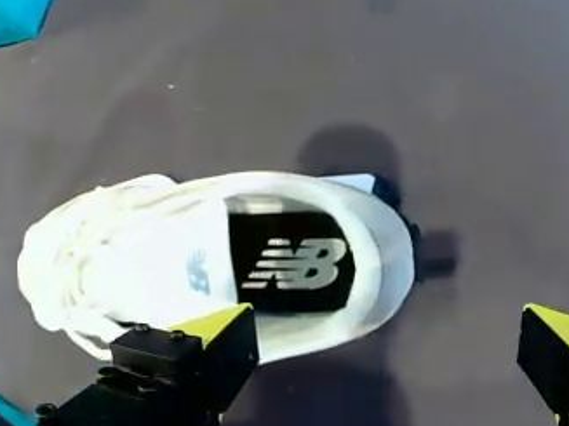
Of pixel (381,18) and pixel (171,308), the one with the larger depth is pixel (381,18).
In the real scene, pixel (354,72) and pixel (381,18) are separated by two inches, point to point.
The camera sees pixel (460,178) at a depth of nine inches.
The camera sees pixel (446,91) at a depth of nine inches.
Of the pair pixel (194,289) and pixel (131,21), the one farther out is pixel (131,21).
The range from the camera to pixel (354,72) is ten inches.
